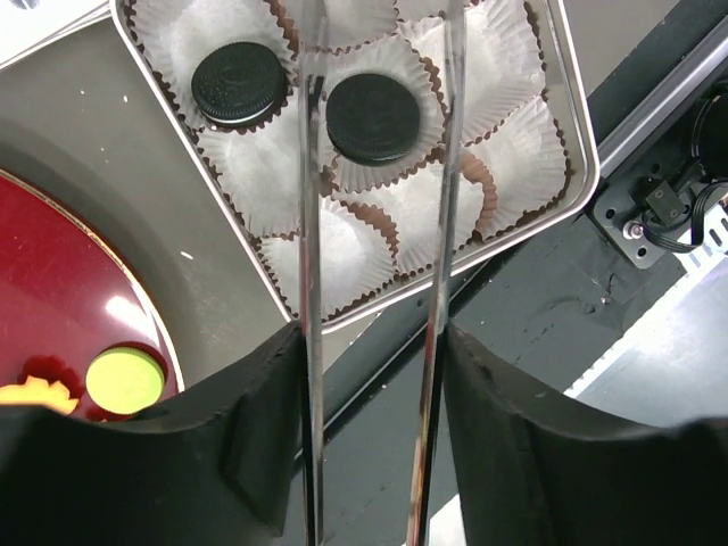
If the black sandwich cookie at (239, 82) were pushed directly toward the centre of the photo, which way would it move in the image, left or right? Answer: Right
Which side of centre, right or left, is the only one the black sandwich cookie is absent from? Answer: Right
